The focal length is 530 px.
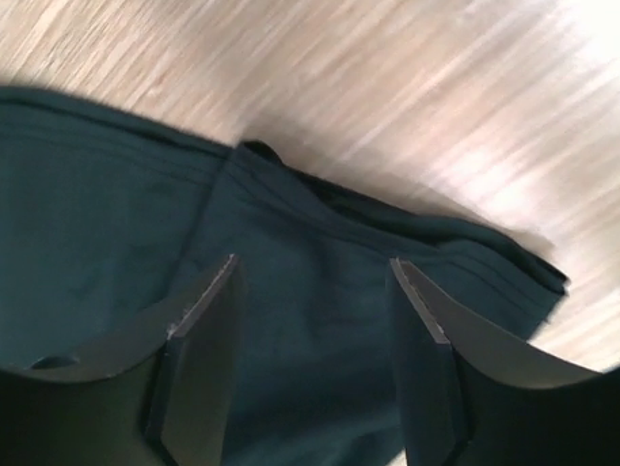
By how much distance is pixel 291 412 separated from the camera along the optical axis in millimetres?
284

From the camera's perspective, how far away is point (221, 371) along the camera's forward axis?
0.398 feet

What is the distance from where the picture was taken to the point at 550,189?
211 millimetres

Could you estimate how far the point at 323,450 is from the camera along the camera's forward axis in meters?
0.295

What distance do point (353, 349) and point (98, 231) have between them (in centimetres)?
13.6

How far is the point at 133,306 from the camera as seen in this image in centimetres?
27.3

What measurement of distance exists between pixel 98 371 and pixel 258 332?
20.1cm

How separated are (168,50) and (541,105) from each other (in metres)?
0.148

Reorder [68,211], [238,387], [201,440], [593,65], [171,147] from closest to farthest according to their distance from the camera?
[201,440] < [593,65] < [171,147] < [68,211] < [238,387]

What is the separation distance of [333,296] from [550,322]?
10.0cm

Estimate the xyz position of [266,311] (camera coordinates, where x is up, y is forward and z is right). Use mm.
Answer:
(-38, 261, -21)

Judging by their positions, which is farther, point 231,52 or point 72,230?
point 72,230

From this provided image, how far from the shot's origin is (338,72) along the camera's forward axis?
20.4 centimetres

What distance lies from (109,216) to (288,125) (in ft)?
0.326

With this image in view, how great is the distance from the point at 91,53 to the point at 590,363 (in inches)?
10.29

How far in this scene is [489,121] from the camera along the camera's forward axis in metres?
0.203

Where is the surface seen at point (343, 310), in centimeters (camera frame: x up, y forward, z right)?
(-3.6, 25.2, 1.6)

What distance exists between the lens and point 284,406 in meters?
0.283

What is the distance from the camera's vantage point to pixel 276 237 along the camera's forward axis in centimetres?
24.1

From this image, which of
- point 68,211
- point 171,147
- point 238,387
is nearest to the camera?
point 171,147

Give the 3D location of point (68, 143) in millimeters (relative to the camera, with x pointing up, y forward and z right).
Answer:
(40, 237, -108)

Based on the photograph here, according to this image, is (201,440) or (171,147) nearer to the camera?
(201,440)

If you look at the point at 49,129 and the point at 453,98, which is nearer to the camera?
the point at 453,98
